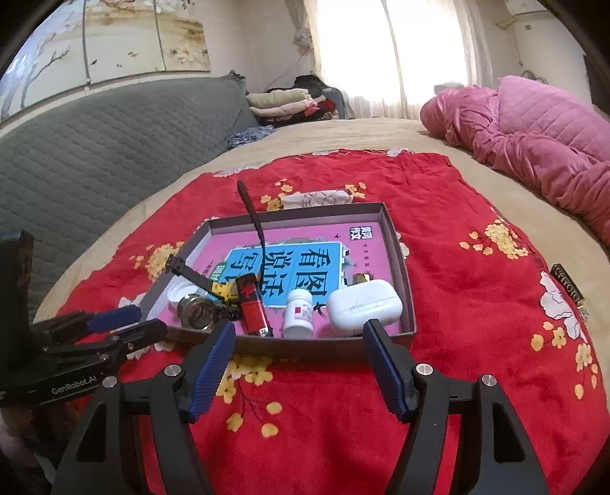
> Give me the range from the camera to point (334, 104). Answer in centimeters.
208.1 cm.
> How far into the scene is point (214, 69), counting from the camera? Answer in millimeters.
1407 mm.
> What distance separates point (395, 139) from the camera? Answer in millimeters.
820 mm.
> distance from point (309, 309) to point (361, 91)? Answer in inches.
112.2 in.
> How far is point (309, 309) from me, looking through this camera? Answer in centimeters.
20.7 cm.
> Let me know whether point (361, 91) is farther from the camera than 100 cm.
Yep.
